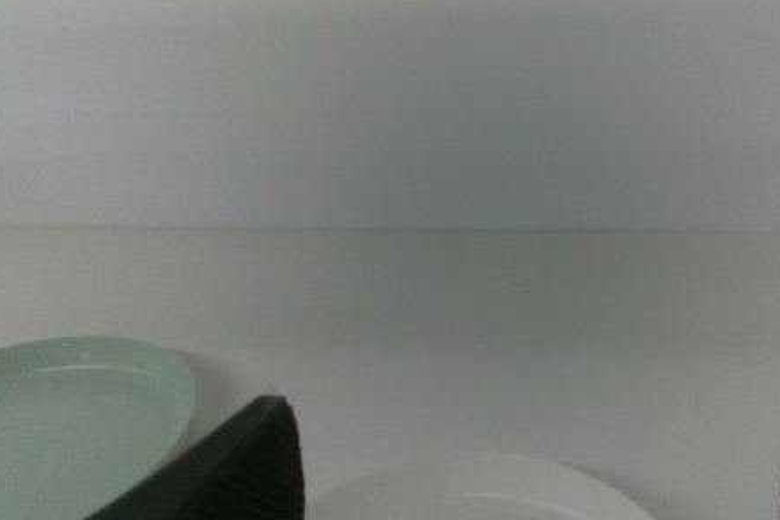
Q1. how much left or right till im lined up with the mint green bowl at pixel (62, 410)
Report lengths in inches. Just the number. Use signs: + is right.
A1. -9.8

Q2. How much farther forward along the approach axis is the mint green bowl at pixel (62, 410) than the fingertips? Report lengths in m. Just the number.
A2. 0.284

